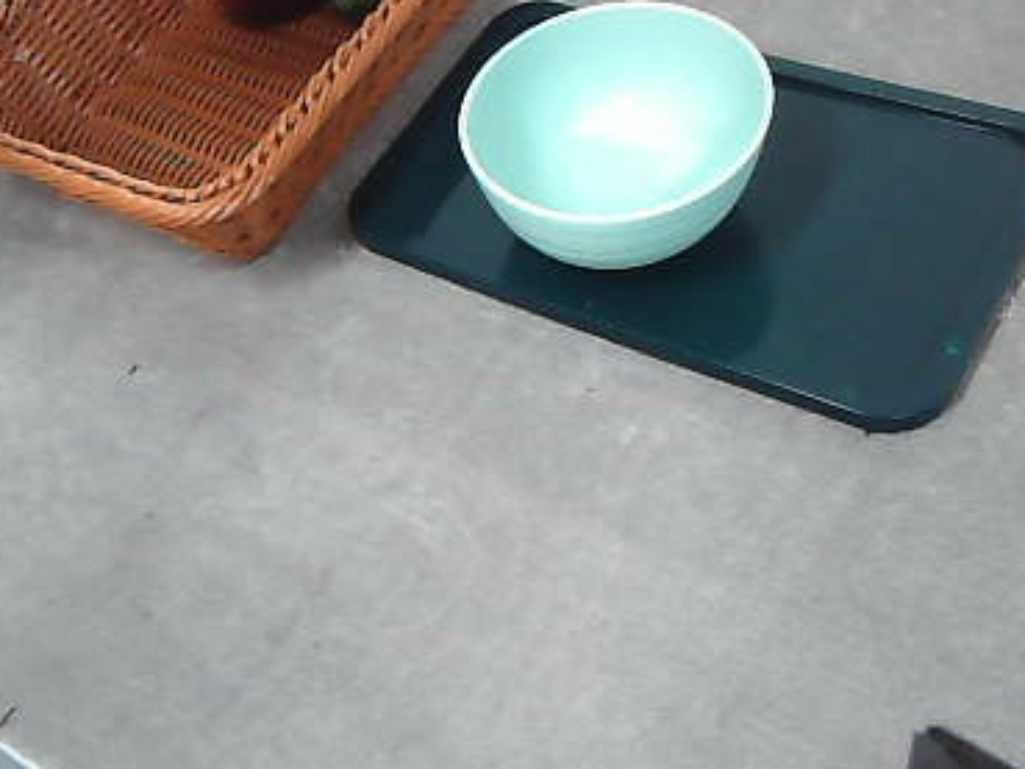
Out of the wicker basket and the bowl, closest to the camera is the bowl.
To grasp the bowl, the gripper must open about 0.12 metres.
